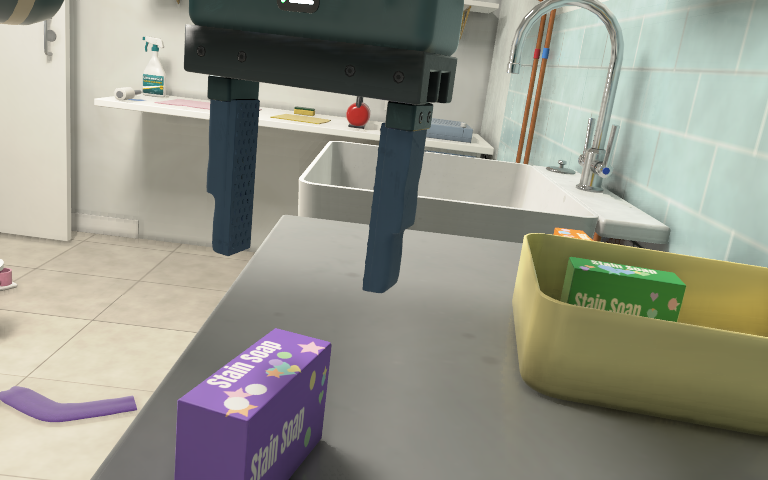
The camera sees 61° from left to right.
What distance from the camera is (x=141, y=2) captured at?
3.106m

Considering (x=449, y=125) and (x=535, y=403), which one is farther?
(x=449, y=125)

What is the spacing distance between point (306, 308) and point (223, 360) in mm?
118

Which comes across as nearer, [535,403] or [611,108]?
[535,403]

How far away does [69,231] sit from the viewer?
10.565 feet

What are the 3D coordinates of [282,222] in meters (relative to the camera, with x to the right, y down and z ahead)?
(-0.126, -0.022, 0.806)

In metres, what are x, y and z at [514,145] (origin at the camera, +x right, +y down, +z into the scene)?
(0.473, -0.342, 2.346)

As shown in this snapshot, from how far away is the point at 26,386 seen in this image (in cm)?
192.9

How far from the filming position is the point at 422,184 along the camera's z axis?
1.565 m

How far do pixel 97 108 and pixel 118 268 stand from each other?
867 mm

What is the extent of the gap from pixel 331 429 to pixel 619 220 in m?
0.781

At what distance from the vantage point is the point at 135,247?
3.273 meters

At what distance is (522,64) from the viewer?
2379 millimetres

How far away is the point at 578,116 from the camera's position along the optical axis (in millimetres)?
1600

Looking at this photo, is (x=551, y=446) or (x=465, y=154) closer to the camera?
(x=551, y=446)

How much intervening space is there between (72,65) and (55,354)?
168.8 cm

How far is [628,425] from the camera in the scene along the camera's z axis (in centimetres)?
42.3

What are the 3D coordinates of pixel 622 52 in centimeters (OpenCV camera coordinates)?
(44.7, -35.1, 121.3)

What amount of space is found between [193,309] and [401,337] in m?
2.256

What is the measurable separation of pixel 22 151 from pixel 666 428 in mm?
3339

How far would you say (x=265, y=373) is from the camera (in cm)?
30.7

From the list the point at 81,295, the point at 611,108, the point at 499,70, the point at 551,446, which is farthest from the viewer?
the point at 499,70

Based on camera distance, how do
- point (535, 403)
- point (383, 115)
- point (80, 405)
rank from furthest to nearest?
1. point (383, 115)
2. point (80, 405)
3. point (535, 403)
